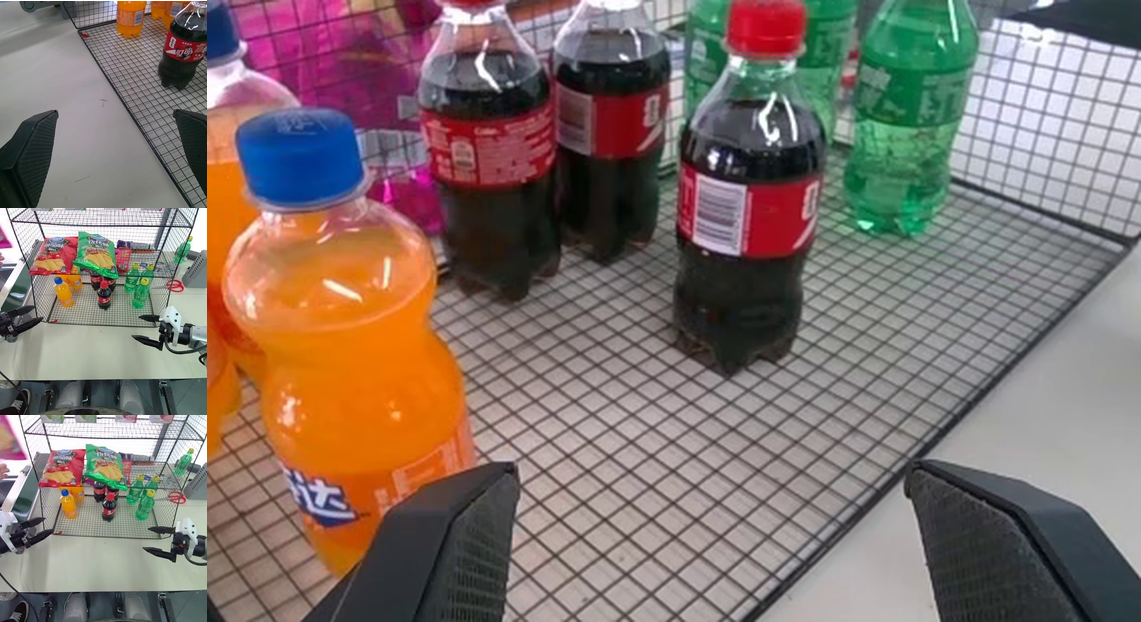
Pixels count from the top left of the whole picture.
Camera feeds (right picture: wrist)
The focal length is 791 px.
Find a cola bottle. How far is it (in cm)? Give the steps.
Pixel: (746, 175)
Edge pixels: (680, 176), (820, 190)
Size in the image = √((820 - 680)² + (190 - 176)²) = 141 px
Actual size ≈ 5.7 cm
Depth = focal length × actual size / size in the image = 791 × 5.7 / 141 = 32.0 cm
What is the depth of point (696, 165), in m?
0.315
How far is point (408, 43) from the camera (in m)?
0.448
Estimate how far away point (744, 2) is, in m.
0.290
